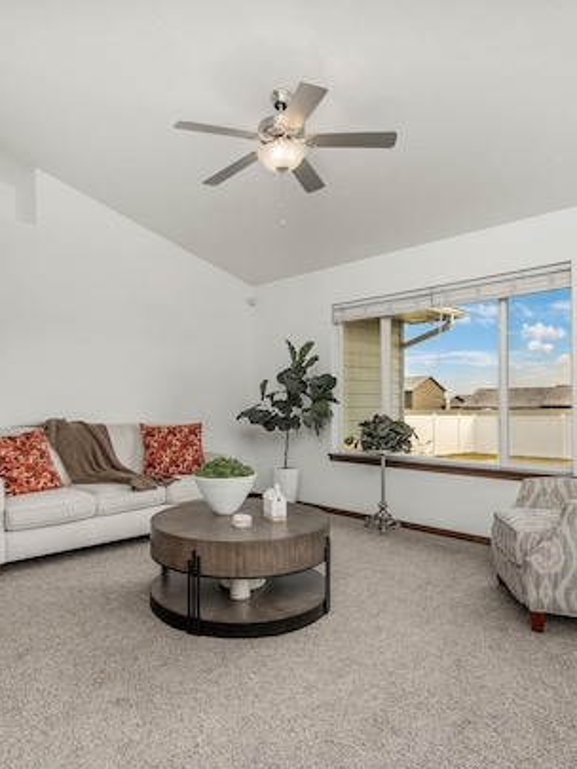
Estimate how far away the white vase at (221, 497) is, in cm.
305.3
